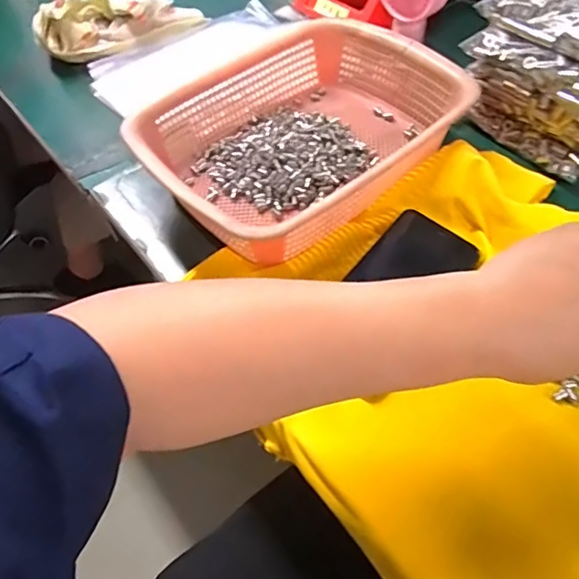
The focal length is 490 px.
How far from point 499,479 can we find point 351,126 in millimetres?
364

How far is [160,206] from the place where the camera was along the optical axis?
494mm

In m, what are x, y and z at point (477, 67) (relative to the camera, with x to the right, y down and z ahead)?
(0.186, -0.220, 0.488)

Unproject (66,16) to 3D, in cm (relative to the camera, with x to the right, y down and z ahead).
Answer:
(-28.5, -34.8, 62.8)

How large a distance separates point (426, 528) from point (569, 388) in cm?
14.7

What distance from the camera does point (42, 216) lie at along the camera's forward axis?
4.669 ft

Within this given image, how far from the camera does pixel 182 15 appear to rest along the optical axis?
677mm

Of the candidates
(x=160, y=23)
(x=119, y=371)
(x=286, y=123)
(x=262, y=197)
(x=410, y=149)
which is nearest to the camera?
(x=119, y=371)

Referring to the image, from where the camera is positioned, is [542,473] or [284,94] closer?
[542,473]

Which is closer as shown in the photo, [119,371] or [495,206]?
[119,371]

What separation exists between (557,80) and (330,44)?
0.771 ft

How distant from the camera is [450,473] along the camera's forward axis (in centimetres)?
33.0

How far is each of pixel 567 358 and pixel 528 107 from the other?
314 mm

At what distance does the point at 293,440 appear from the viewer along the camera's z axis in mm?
345

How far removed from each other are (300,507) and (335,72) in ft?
1.54

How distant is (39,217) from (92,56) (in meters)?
0.91

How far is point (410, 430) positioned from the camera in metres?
0.35

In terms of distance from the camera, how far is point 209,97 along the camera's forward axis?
50.0 cm

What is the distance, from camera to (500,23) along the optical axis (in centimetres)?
46.1

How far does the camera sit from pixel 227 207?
1.537 ft

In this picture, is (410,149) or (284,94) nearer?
(410,149)

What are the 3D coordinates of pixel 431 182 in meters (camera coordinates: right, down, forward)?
(0.127, -0.096, 0.440)

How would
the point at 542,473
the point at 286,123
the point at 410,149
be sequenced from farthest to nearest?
the point at 286,123
the point at 410,149
the point at 542,473
